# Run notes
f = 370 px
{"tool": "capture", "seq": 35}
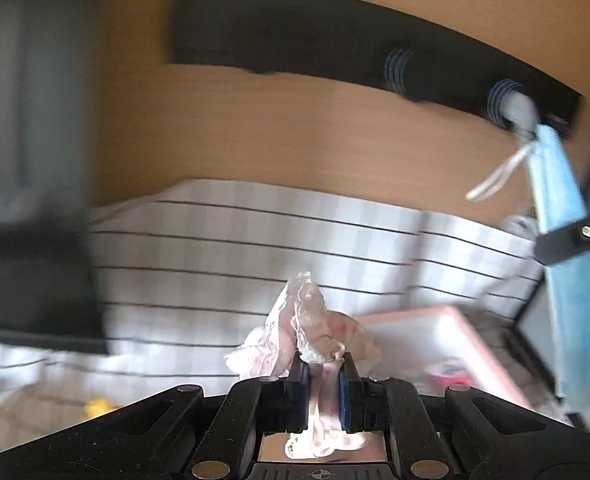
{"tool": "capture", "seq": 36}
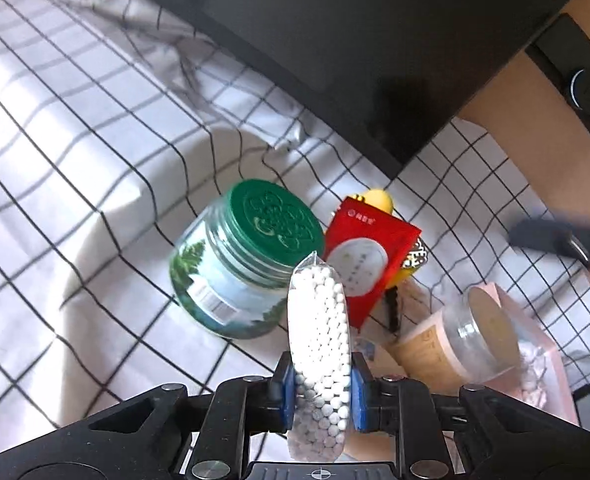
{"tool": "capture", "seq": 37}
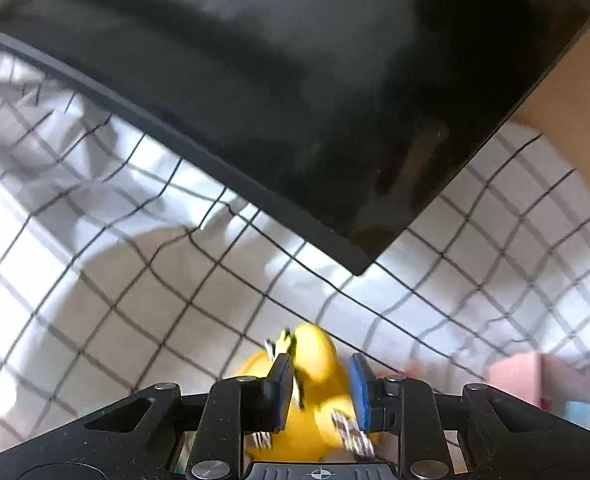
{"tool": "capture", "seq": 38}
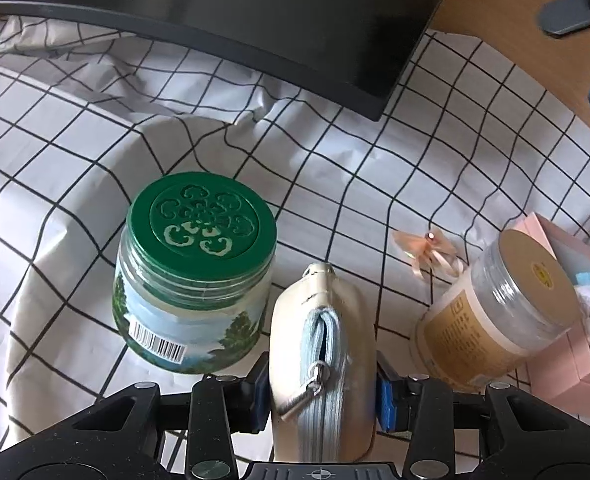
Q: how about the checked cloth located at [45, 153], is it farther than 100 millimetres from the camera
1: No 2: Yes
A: 2
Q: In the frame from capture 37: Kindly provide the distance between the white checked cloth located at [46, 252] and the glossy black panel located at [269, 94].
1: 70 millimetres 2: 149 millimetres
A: 2
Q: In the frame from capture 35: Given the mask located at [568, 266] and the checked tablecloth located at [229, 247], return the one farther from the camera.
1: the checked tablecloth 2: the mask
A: 1
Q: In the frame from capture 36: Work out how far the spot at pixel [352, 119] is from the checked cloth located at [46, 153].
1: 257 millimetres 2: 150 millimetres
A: 1
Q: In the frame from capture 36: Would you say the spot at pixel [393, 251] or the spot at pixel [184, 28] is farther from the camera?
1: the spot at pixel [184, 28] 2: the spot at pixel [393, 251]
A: 1
